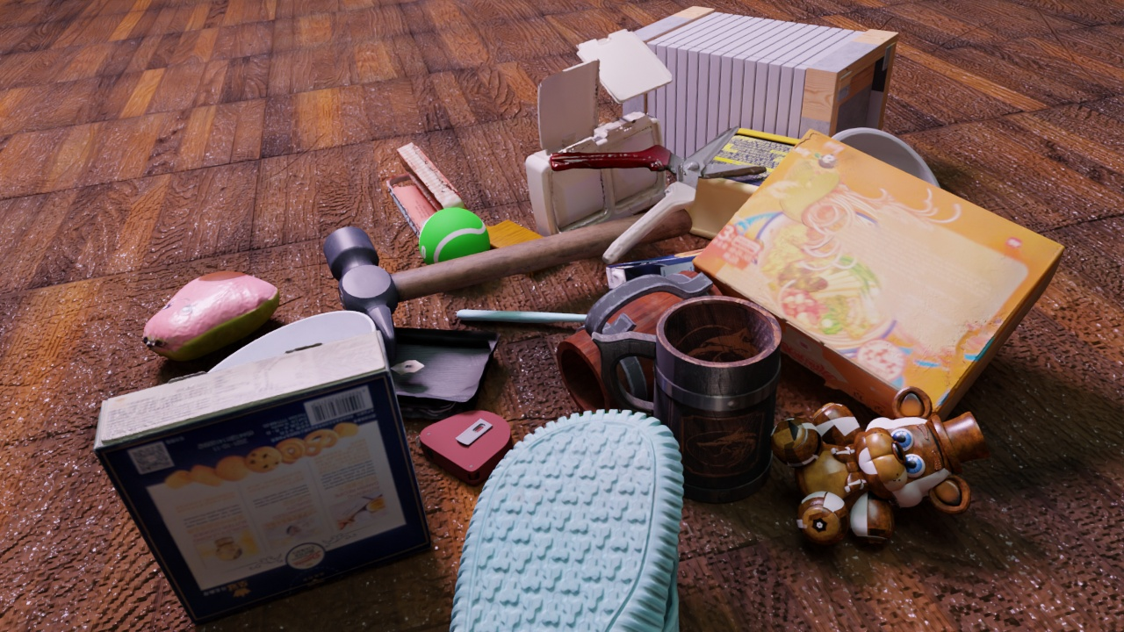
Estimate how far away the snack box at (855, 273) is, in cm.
58.1
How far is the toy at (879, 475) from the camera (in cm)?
47.9
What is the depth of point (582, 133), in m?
0.718
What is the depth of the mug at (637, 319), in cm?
57.0
